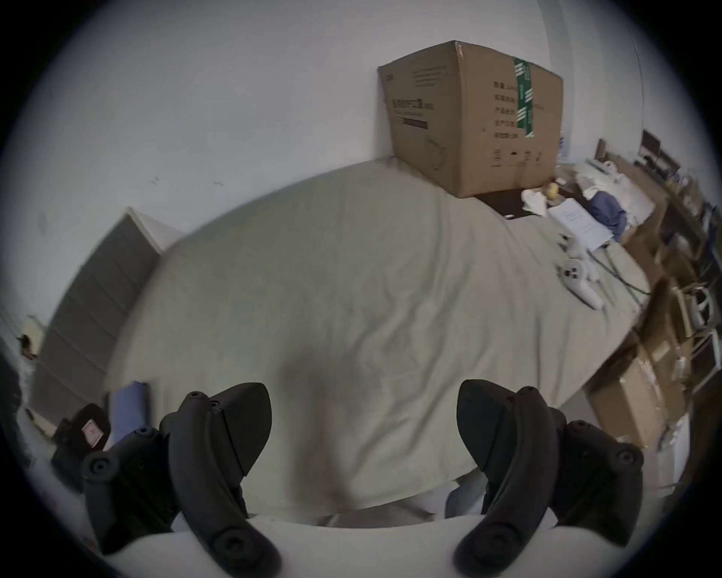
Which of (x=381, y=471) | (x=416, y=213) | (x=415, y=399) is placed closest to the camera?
(x=381, y=471)

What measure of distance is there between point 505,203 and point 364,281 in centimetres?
53.5

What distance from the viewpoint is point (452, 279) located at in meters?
0.403

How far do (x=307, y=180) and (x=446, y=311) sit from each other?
2.924 feet

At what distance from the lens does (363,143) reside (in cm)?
93.8

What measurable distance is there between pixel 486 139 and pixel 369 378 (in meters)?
0.695

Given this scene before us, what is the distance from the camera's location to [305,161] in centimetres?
93.3

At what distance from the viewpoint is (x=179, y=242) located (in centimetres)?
88.6

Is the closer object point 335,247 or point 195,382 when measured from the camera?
point 195,382

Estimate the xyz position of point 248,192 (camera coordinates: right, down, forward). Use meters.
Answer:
(-0.590, -0.510, 0.952)

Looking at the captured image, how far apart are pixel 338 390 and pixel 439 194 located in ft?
2.092

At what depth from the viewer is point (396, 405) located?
27.6cm

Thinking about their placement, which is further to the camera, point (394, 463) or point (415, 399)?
point (415, 399)

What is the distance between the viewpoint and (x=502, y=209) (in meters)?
0.528

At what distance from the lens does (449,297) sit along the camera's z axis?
37.8 centimetres

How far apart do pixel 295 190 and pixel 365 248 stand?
1.925 ft

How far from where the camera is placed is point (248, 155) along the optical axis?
2.684 ft

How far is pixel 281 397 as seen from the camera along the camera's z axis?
0.308 meters

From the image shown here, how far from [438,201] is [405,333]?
1.498ft

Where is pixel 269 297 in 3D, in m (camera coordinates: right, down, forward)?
(-0.208, 0.017, 0.461)

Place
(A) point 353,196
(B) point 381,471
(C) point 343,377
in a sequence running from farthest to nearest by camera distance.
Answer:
(A) point 353,196
(C) point 343,377
(B) point 381,471

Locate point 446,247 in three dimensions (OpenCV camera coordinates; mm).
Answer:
(197, -97, 462)
